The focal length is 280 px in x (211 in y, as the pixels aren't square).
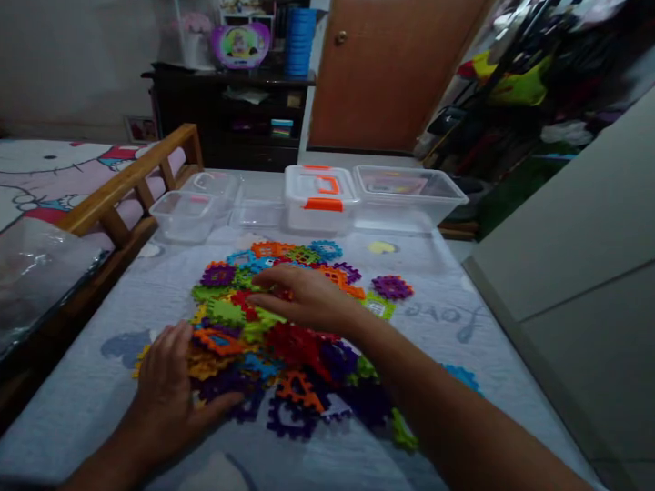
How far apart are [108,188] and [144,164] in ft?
0.525

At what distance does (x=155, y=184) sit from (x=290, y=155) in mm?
1275

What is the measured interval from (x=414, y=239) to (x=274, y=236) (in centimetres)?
29.8

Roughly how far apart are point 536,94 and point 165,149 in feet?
5.305

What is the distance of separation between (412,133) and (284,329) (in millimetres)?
2424

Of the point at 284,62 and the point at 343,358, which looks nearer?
the point at 343,358

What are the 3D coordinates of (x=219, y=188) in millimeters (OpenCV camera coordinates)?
(-235, -167, 577)

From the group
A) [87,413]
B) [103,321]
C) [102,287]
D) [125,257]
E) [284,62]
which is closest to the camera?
[87,413]

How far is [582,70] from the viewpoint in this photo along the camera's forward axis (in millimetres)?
1274

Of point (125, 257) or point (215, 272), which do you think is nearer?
point (215, 272)

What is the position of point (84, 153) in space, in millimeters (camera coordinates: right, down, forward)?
(-869, -441, 842)

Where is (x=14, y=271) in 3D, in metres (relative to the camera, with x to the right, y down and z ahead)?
(-0.406, 0.047, 0.296)

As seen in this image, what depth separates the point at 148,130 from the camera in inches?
81.18

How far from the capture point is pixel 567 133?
1.220 meters

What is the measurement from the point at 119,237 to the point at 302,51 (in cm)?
156.3

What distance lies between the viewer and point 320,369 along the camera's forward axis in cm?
34.4

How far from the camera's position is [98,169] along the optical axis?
2.592 ft

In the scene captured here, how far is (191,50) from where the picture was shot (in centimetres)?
133.0

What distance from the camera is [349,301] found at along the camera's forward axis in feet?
0.954

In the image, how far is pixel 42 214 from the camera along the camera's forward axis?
0.587 meters

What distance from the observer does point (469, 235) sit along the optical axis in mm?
1690

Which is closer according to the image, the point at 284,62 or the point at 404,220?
the point at 404,220

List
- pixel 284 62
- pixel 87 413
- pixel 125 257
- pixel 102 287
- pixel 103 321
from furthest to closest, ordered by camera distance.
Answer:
pixel 284 62 > pixel 125 257 > pixel 102 287 > pixel 103 321 > pixel 87 413
